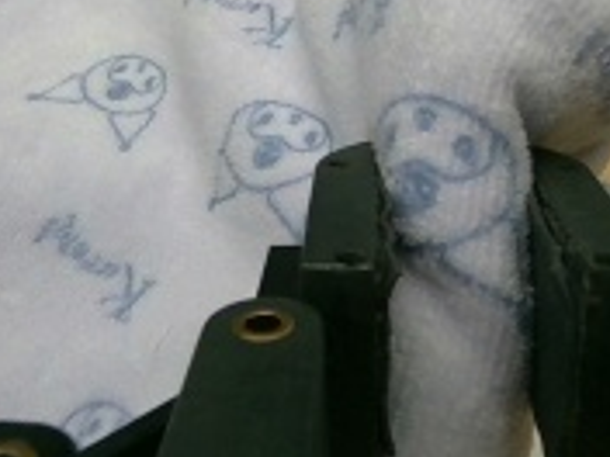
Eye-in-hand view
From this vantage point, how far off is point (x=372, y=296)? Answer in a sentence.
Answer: Point (x=372, y=296) appears at a camera distance of 7.7 centimetres.
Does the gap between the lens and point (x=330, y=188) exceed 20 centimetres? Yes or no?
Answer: No
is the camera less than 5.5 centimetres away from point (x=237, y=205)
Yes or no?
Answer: No
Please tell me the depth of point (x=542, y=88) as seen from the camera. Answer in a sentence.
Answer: The camera sees point (x=542, y=88) at a depth of 9.2 centimetres.
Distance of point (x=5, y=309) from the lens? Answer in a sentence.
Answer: The distance from the camera to point (x=5, y=309) is 11.7 centimetres.
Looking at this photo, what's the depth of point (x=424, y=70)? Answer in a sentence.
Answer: The camera sees point (x=424, y=70) at a depth of 9.1 centimetres.
